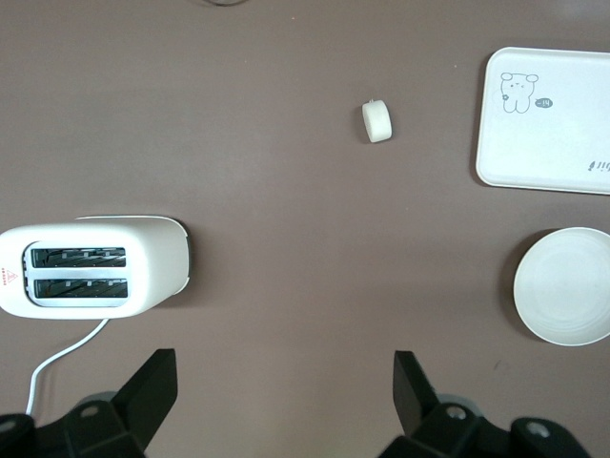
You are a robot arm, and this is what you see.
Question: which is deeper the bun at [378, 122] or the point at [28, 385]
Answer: The more distant is the point at [28, 385].

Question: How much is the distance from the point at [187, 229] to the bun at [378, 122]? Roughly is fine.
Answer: Best guess: 36 cm.

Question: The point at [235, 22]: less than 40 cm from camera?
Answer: no

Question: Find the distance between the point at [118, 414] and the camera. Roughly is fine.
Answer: I'd estimate 11 cm.

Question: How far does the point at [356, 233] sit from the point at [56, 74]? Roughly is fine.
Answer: Somewhere around 57 cm.

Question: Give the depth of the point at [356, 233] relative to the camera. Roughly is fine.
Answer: It's 63 cm away.

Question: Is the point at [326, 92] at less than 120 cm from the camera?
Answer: yes

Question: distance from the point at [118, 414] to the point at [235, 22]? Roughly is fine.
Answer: Straight line: 64 cm.

